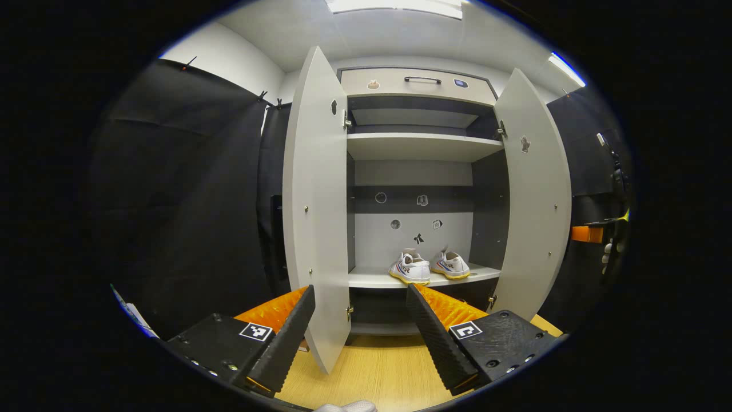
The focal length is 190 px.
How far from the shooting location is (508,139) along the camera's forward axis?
367 millimetres

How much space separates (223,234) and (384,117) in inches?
36.87

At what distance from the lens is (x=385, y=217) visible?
71.2 cm

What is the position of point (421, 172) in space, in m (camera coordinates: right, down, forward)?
(0.223, -0.161, 0.694)

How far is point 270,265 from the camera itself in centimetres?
95.3

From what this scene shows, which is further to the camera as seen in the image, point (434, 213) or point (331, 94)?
point (434, 213)

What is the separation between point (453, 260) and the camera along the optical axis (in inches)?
17.36

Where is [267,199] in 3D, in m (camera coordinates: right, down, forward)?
(-0.563, -0.053, 0.949)

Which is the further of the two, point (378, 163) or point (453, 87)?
point (378, 163)

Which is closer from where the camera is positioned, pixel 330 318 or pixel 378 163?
pixel 330 318

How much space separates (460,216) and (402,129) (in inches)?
18.67

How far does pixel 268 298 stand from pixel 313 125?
114.8cm

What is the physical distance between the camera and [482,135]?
51.6 centimetres

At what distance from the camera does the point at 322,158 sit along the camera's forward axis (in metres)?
0.295

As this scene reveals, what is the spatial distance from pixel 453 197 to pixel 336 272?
22.51 inches

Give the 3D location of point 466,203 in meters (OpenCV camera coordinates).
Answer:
(0.428, -0.023, 0.688)

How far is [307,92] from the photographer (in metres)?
0.208

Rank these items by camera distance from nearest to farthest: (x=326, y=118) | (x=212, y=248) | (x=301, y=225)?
1. (x=301, y=225)
2. (x=326, y=118)
3. (x=212, y=248)

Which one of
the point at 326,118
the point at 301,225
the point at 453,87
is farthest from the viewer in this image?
the point at 453,87

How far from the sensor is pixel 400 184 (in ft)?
2.301

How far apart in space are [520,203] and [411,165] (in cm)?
44.7

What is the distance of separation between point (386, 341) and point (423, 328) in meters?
0.689

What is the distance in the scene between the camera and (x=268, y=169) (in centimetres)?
94.6
